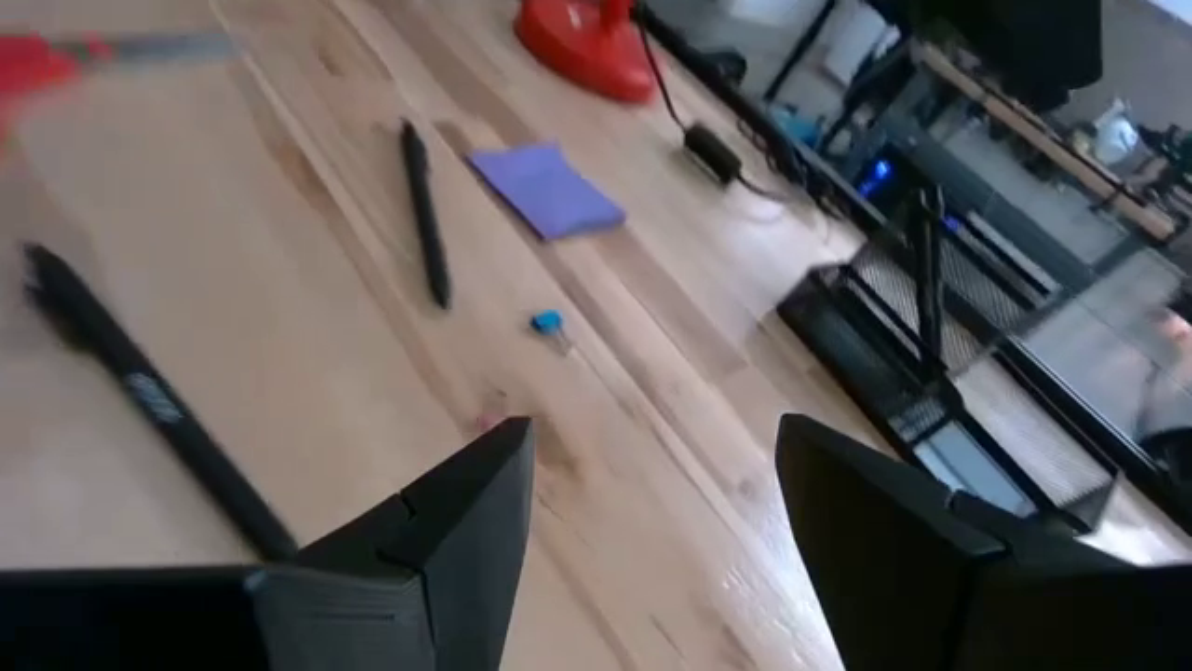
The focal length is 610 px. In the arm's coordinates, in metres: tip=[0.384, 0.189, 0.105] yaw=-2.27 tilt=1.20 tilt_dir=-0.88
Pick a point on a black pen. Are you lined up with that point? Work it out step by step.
Black pen: pixel (412, 142)
Going straight down, the gripper lands at: (483, 649)
Offset right in the image ≈ -0.081 m
Offset up in the image ≈ 0.249 m
Image right, in the arm's axes = (cos(yaw), sin(yaw)) = (cos(-2.27), sin(-2.27)) = (-0.644, -0.765)
Image up, in the arm's axes = (-sin(yaw), cos(yaw)) = (0.765, -0.644)
Move = offset right · image right + offset up · image up = -0.081 · (-0.644, -0.765) + 0.249 · (0.765, -0.644) = (0.243, -0.098) m
New position = tip + move = (0.384, 0.189) + (0.243, -0.098) = (0.627, 0.091) m
Length of the move = √(0.243² + (-0.098)²) = 0.262 m
Lined up (within 0.02 m)? 0.262 ≥ 0.02, so no
